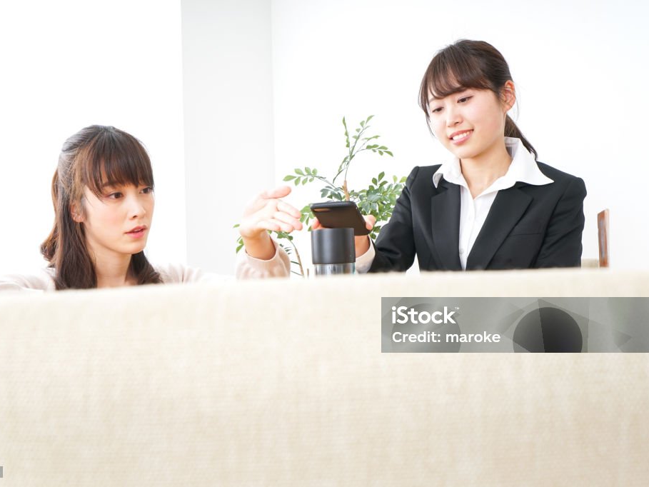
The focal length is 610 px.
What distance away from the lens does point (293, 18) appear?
4.51m

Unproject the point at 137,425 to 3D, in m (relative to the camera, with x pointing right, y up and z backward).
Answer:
(-0.10, -0.09, -0.31)

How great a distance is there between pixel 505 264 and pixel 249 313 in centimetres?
142

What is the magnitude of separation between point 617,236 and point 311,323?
3.31 metres

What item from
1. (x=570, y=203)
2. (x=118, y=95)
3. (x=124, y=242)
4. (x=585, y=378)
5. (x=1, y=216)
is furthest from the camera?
(x=118, y=95)

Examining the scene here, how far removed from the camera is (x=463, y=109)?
66.4 inches

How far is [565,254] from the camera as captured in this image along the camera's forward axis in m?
1.63

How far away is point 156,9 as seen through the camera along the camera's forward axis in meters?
3.85

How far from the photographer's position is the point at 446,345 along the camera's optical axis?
307 mm

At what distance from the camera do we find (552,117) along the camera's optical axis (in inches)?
134

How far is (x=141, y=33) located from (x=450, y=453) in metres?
3.93

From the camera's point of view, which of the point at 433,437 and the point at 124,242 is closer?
the point at 433,437

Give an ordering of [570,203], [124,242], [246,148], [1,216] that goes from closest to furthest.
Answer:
[124,242]
[570,203]
[1,216]
[246,148]

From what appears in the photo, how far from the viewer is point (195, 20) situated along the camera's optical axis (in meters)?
4.01

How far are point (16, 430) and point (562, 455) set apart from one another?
284 mm

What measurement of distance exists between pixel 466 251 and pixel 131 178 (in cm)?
91

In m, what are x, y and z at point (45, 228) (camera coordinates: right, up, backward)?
(-1.48, 0.08, -3.19)

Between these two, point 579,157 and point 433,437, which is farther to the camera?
point 579,157

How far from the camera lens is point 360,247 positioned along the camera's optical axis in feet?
4.55

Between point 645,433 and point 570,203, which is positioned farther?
point 570,203

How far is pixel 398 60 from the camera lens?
13.1 feet

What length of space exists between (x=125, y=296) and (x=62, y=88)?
3430mm

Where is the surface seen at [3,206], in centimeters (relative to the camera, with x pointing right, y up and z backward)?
(-163, 19, -304)
